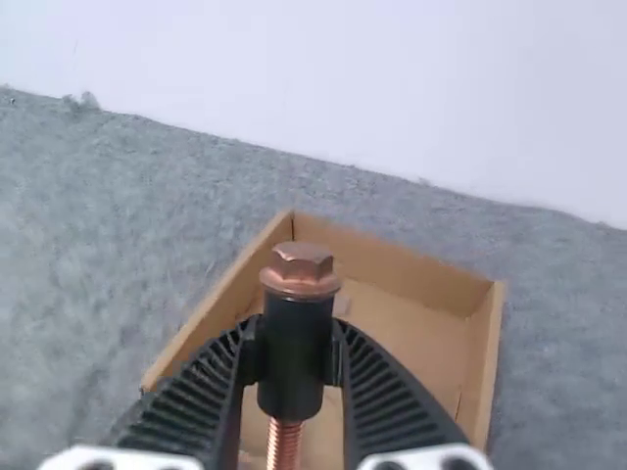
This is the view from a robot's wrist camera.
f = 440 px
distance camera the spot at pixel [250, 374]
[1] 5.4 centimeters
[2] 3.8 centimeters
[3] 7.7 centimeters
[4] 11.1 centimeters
4

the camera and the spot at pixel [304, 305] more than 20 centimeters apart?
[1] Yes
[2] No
2

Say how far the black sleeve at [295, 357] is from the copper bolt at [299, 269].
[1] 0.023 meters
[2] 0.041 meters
1

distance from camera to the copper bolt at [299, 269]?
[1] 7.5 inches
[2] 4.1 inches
2

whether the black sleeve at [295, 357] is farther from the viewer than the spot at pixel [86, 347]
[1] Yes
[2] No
2

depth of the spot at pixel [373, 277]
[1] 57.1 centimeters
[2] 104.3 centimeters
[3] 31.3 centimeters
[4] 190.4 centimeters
3

